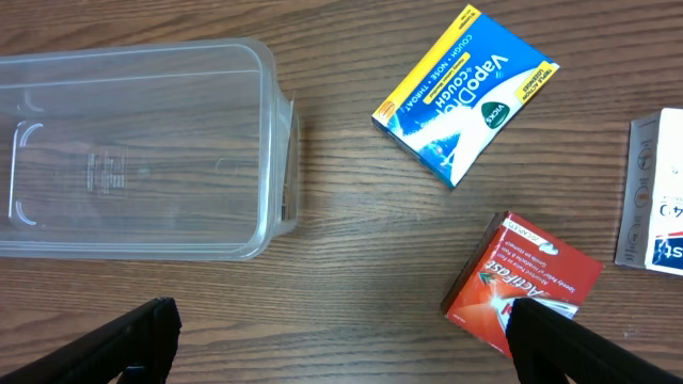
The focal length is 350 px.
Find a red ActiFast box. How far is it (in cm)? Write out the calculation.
Pixel: (523, 265)
Edge pixels: (488, 343), (552, 237)
Size in the image = sqrt((552 - 488)^2 + (343 - 237)^2) = 124 px
Actual size: about 8.3 cm
Depth = focal length * actual size / size in the image = 350 * 8.3 / 124 = 23.4 cm
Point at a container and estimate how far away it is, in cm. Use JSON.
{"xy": [151, 128], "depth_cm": 32.4}
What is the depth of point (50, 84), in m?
0.272
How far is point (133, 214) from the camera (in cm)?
32.0
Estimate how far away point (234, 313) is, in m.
0.298
